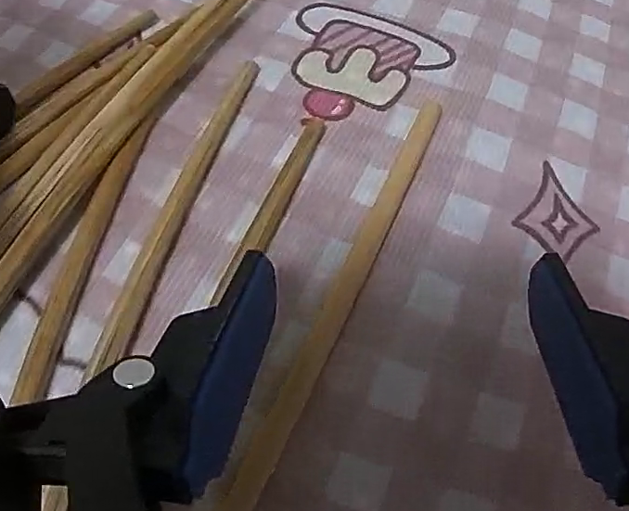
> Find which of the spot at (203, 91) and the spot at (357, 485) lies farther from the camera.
The spot at (203, 91) is farther.
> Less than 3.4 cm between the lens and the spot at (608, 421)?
nope
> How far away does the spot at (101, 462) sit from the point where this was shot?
That's 6.7 cm.
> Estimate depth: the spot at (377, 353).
Estimated at 13.2 cm.
